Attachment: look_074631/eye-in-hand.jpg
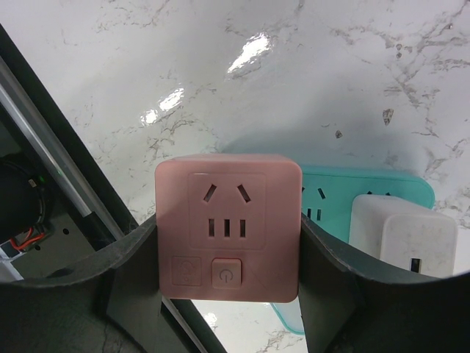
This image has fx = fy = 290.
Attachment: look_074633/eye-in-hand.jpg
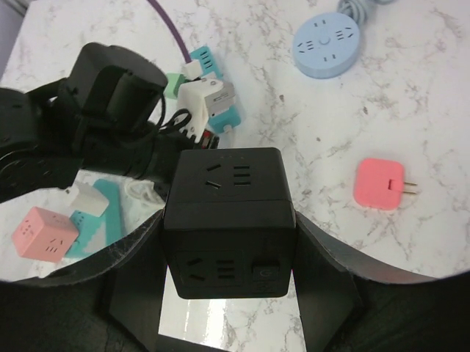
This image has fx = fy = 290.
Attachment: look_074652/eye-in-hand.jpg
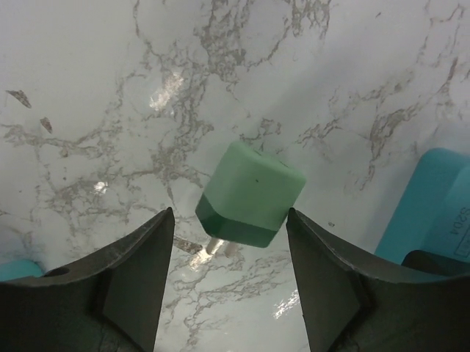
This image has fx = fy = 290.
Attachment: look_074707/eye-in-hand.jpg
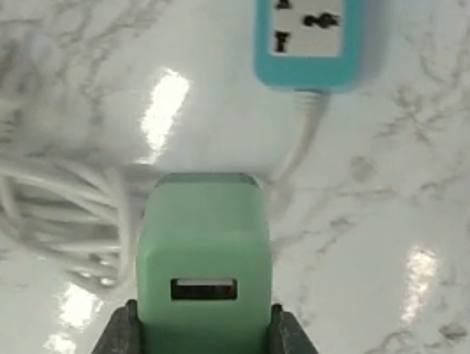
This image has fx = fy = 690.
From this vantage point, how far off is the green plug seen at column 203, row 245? The green plug seen at column 203, row 245 sits about 12.6 cm away.
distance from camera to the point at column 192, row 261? 12.6 cm from the camera.
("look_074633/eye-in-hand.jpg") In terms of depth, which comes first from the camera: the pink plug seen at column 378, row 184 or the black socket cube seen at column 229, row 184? That would be the black socket cube.
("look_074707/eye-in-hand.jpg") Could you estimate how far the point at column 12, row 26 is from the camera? Approximately 38.8 cm.
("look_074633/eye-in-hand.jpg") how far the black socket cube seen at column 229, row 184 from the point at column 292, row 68 ~40.5 cm
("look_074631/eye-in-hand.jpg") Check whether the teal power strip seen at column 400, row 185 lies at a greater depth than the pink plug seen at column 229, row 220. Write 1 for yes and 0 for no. 1
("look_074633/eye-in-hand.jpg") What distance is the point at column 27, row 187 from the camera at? Looks like 22.2 cm.
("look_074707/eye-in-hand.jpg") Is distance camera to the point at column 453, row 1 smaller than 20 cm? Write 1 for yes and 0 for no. 0
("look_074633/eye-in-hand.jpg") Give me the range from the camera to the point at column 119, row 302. I'd say 7.8 cm.
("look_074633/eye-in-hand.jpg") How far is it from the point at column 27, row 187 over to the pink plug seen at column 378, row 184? Approximately 38.4 cm.
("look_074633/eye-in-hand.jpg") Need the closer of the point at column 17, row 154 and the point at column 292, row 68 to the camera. The point at column 17, row 154 is closer to the camera.
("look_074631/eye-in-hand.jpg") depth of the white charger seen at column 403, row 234 Approximately 12.9 cm.
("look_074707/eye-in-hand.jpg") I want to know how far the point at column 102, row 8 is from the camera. Estimated at 37.8 cm.
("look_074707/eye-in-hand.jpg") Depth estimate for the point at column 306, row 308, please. 36.5 cm or so.
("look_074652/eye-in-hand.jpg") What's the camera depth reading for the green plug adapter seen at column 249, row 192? I'd estimate 13.9 cm.
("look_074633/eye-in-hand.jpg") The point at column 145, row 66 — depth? I'd say 24.2 cm.
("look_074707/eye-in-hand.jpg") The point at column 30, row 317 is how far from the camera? Close to 39.7 cm.
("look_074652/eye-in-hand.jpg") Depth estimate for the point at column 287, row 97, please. 15.5 cm from the camera.
